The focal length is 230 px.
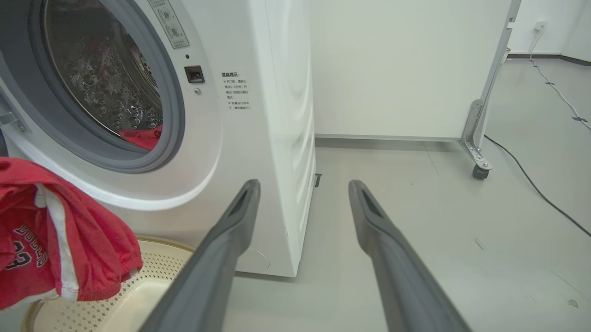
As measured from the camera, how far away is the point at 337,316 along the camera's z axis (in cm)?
42.9

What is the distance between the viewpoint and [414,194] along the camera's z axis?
27.18 inches

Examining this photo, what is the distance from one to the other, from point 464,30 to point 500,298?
0.71 metres

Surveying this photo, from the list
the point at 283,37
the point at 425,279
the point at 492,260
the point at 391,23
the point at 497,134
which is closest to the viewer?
the point at 425,279

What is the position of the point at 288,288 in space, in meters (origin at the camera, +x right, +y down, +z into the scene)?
(-0.012, 0.223, 0.484)

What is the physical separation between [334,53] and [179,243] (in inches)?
27.91

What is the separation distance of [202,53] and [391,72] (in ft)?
2.23

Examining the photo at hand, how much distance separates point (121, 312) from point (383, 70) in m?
0.95

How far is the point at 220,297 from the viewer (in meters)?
0.07

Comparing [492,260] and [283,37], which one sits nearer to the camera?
[283,37]

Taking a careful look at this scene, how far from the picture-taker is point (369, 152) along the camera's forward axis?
90.8cm

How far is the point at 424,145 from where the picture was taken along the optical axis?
92.2 cm

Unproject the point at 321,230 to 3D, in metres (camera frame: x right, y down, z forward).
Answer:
(0.073, 0.124, 0.610)

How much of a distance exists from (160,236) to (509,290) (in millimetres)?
713

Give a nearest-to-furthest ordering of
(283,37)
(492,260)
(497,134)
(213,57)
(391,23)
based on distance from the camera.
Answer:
(213,57)
(283,37)
(492,260)
(391,23)
(497,134)

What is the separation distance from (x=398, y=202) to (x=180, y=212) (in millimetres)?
577

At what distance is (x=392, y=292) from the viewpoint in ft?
0.22

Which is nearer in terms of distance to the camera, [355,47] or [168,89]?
[168,89]

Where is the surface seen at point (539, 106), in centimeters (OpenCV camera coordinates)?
(133.2, -42.4, 116.5)

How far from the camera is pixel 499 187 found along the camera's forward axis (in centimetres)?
68.1

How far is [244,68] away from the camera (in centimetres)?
23.7

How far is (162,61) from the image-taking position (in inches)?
10.20

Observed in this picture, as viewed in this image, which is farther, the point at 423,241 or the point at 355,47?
the point at 355,47
